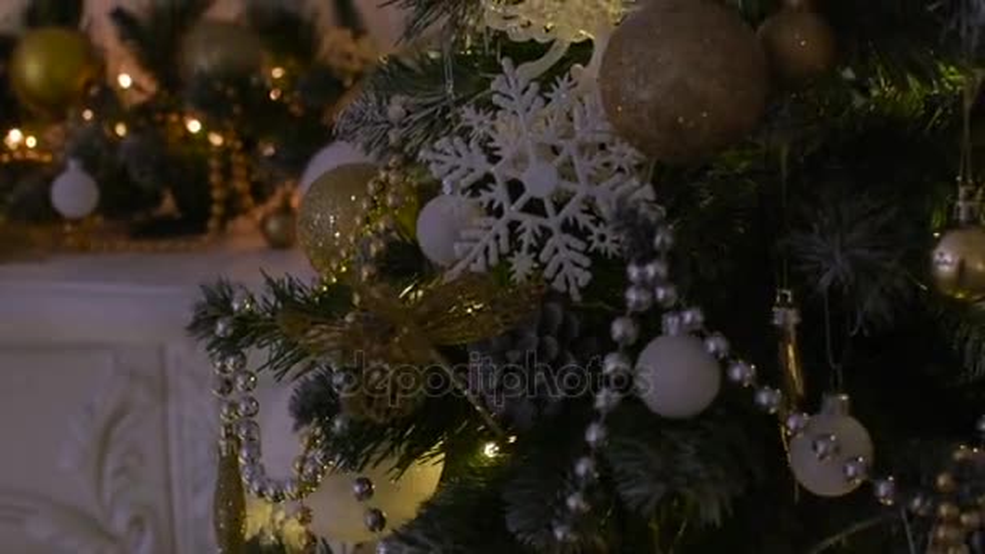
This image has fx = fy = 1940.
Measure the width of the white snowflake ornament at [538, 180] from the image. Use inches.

5.4 in

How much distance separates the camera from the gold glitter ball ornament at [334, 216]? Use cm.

127.8 cm

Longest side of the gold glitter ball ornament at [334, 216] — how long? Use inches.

2.9 in

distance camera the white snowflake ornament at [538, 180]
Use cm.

113.4 cm

